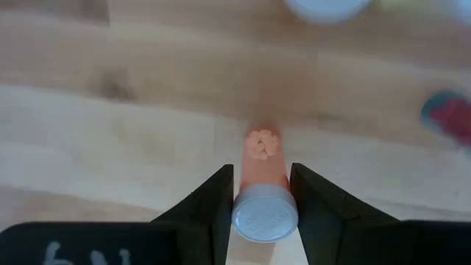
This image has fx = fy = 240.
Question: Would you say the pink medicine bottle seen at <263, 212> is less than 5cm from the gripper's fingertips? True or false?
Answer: True.

